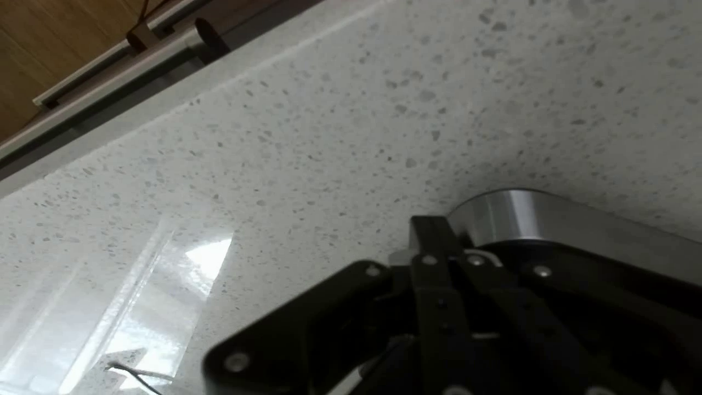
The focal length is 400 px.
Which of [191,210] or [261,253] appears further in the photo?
[261,253]

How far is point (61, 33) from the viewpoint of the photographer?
120.3 cm

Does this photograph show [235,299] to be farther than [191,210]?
Yes

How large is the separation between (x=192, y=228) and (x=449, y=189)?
0.487 ft

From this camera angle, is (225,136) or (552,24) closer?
(552,24)

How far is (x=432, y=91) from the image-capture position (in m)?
0.153

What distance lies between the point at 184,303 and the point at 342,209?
0.569 feet

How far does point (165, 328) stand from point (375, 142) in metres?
0.276

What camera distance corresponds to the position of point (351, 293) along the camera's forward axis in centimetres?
10.9

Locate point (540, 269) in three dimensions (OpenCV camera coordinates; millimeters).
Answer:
(56, 21, 120)

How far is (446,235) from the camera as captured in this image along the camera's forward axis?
0.486 feet

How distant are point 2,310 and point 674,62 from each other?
495 millimetres

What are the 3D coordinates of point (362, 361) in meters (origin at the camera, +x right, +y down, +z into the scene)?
(0.003, 0.047, 0.116)

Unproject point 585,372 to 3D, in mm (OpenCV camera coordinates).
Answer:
(43, 32, 74)

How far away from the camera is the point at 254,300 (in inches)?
11.45

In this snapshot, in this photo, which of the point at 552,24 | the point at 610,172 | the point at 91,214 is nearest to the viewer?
the point at 552,24

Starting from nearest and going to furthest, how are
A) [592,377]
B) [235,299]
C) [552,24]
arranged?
[592,377] < [552,24] < [235,299]

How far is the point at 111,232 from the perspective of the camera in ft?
0.811

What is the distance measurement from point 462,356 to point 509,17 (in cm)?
10.7

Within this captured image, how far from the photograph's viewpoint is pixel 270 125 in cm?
17.3

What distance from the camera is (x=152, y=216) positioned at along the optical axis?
231 mm

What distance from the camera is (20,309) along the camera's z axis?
350 mm

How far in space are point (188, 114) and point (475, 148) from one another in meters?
0.124
